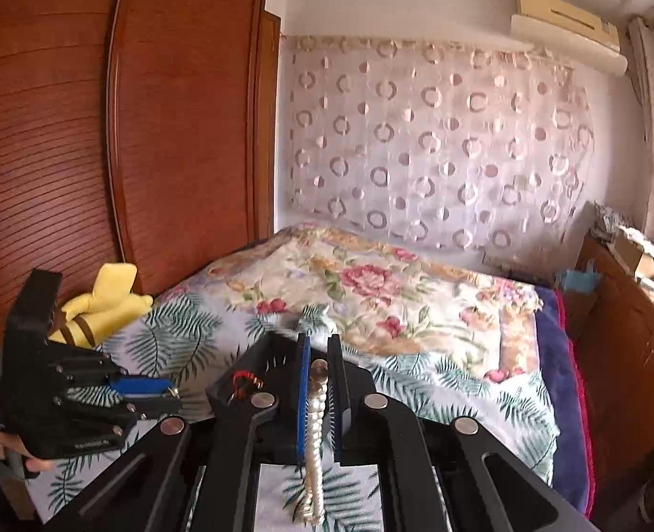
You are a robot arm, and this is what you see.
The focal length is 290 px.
[request] Point to the wooden wardrobe.
[reply] column 84, row 142
[request] Find any box. Give the pixel, then the depth in cm.
[reply] column 245, row 386, 33.1 cm
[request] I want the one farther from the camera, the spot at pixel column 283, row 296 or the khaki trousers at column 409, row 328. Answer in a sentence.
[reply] No khaki trousers in view, so I can't say.
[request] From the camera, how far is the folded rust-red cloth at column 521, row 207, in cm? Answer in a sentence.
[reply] I don't see the folded rust-red cloth anywhere in the frame.
[request] Kindly provide the distance between the spot at pixel column 430, row 222 and the spot at pixel column 72, row 236. Give it in cm. Answer in a sentence.
[reply] That's roughly 204.6 cm.
